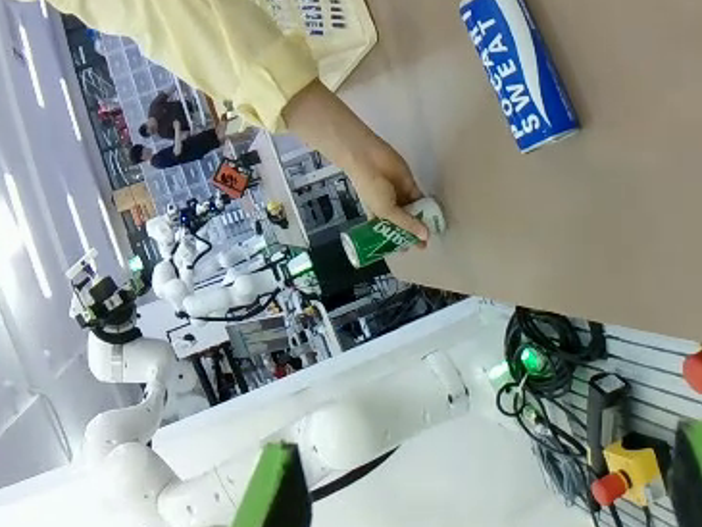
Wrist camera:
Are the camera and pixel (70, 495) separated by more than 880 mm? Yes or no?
yes
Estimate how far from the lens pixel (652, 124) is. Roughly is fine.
422 mm
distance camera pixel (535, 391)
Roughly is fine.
985 mm
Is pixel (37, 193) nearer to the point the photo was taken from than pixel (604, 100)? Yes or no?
no
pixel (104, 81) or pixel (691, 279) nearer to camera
pixel (691, 279)
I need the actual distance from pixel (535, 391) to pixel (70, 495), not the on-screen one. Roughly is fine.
1286 mm
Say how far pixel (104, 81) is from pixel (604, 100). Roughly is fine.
4764 mm
